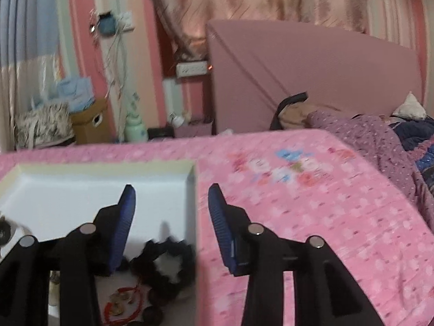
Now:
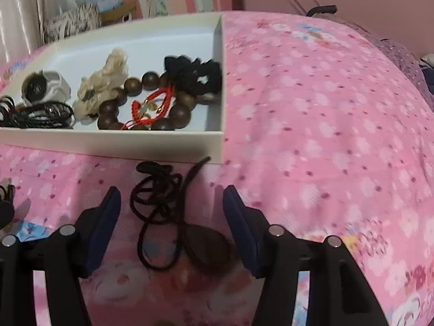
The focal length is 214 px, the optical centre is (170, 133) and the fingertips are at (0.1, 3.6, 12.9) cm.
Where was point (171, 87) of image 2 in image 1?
[142, 283]
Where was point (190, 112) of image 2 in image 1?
[163, 313]
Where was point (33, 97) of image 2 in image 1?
out of view
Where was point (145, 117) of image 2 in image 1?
[118, 316]
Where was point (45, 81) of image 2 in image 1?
[9, 227]
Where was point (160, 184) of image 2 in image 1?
out of view
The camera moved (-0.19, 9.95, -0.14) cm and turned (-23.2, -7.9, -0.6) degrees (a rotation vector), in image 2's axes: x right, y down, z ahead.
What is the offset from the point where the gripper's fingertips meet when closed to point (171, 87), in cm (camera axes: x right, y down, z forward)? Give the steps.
Same point in image 1: (142, 283)
Lens distortion: too large to triangulate
Estimated depth ~ 18.5 cm
Right of the camera = (x - centre x) * depth / focal length = (171 - 170) * 18.5 / 214 = 0.1 cm
Down from the camera = (y - centre y) * depth / focal length = (87 - 133) * 18.5 / 214 = -4.0 cm
From the fingertips = (right, down, depth) - fingertips = (0.1, -4.0, 18.5) - (0.1, 3.6, 12.9) = (0.0, -7.6, 5.6) cm
Between the fingers? no
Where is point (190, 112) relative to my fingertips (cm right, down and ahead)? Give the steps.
Same point in image 1: (163, 313)
Lens distortion: too large to triangulate
Estimated depth ~ 17.2 cm
Right of the camera = (x - centre x) * depth / focal length = (190 - 170) * 17.2 / 214 = 1.6 cm
Down from the camera = (y - centre y) * depth / focal length = (112 - 133) * 17.2 / 214 = -1.7 cm
From the fingertips = (right, down, depth) - fingertips = (1.6, -1.7, 17.2) - (0.1, 3.6, 12.9) = (1.5, -5.3, 4.3) cm
Between the fingers? no
